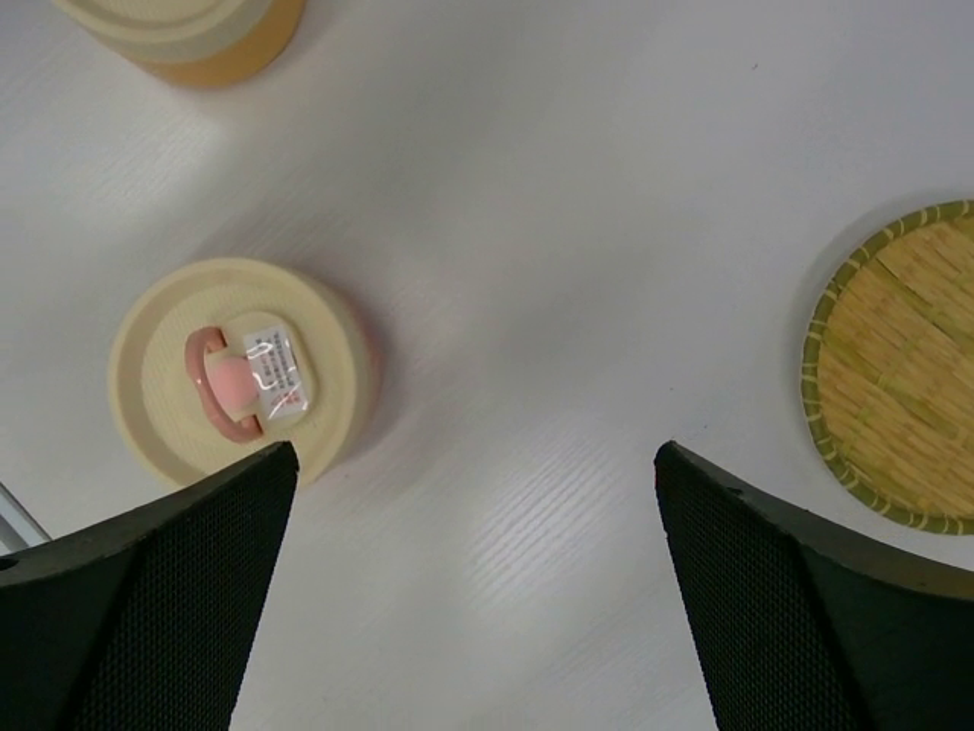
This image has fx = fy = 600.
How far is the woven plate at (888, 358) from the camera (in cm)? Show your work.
Physical size ≈ 15.5 cm
Edges: (888, 227), (888, 517)
Size in the image = 517 - 227 = 290 px
Distance = focal length * physical size / size in the image = 600 * 15.5 / 290 = 32.1 cm
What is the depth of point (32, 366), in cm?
33.5
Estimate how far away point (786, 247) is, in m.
0.33
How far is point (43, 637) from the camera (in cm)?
6.4
